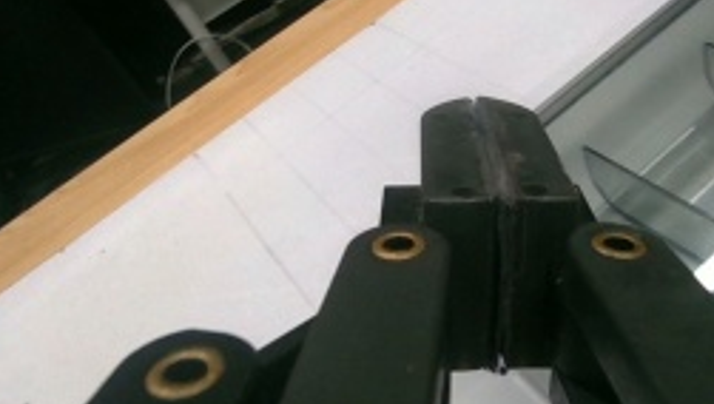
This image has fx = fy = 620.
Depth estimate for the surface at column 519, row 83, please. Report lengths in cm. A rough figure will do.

approx. 26 cm

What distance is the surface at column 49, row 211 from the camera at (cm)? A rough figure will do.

approx. 40 cm

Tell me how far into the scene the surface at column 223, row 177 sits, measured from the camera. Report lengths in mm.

approx. 311 mm

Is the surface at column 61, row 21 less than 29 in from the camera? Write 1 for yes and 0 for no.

0

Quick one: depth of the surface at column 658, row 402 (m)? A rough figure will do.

approx. 0.05 m

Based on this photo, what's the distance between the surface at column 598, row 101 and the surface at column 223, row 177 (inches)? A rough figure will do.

approx. 7 in

